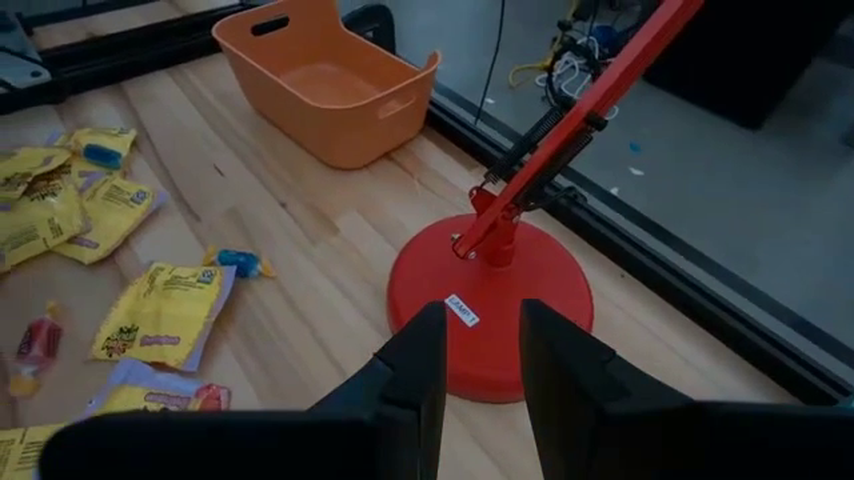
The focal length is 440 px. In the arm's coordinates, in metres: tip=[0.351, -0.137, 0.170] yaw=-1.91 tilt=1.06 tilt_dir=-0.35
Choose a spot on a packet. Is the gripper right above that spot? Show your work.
Packet: pixel (155, 328)
Going straight down, the gripper lands at: (439, 478)
Offset right in the picture: about -0.188 m
Offset up in the picture: about 0.082 m
Picture right, in the arm's axes = (cos(yaw), sin(yaw)) = (cos(-1.91), sin(-1.91)) = (-0.333, -0.943)
Picture up, in the arm's axes = (-sin(yaw), cos(yaw)) = (0.943, -0.333)
Move = offset right * picture right + offset up * picture up = -0.188 * (-0.333, -0.943) + 0.082 * (0.943, -0.333) = (0.140, 0.150) m
New position = tip + move = (0.351, -0.137) + (0.140, 0.150) = (0.491, 0.013) m
Length of the move = sqrt(0.140^2 + 0.150^2) = 0.205 m
Lined up (within 0.02 m)? 0.205 >= 0.02, so no
